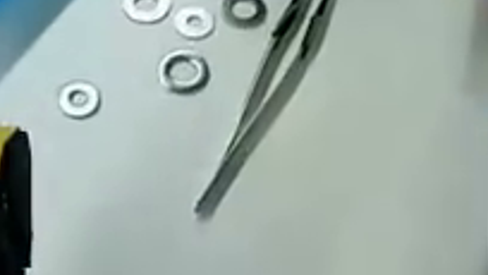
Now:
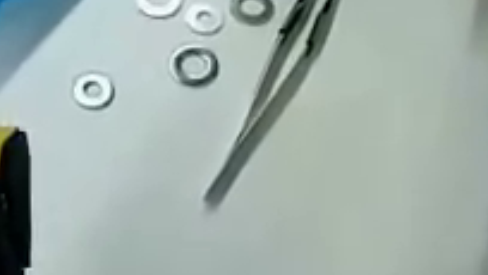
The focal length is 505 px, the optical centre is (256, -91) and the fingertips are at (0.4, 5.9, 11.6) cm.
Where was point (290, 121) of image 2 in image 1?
[284, 126]
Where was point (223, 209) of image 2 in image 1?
[216, 219]
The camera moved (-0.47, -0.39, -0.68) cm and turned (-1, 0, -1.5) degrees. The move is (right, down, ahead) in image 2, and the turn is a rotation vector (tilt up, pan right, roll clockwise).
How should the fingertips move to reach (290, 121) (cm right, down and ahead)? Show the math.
In image 1: (284, 126)
Lens distortion: noticeable, but triangulation still works here
Without the rotation = (284, 126) rotated by (1, 0, 1.5) degrees = (278, 116)
Disparity in x = 278 - 290 = -12 px
Pixels from centre = 278 - 256 = 22 px
Depth = (focal length * move right - pixels from centre * move ahead) / disparity = (505 * (-0.47) - 22 * (-0.68)) / (-12) = (-237.35 - (-14.96)) / (-12) = -222.39 / (-12) = 18.5 cm
Right of the camera ≈ 1.3 cm
Down from the camera ≈ 8.3 cm
Offset = (right, down, depth) - fingertips = (1.3, 8.3, 18.5) - (0.4, 5.9, 11.6) = (0.9, 2.4, 6.9) cm
Would closing now pinch that exact spot? no
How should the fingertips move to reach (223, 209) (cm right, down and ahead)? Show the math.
In image 1: (216, 219)
Lens distortion: too large to triangulate
Estimated depth ≈ 14.8 cm
Right of the camera ≈ -1.1 cm
Down from the camera ≈ 10.1 cm
Offset = (right, down, depth) - fingertips = (-1.1, 10.1, 14.8) - (0.4, 5.9, 11.6) = (-1.5, 4.2, 3.2) cm
Would closing now pinch that exact spot? no
